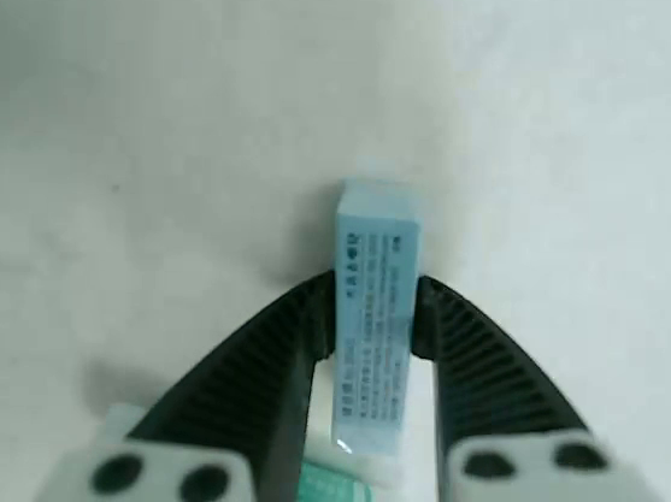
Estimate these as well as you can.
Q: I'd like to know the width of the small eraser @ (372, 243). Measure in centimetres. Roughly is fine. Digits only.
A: 2
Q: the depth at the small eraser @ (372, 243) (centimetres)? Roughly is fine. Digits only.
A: 12
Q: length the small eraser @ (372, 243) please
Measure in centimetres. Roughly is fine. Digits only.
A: 8
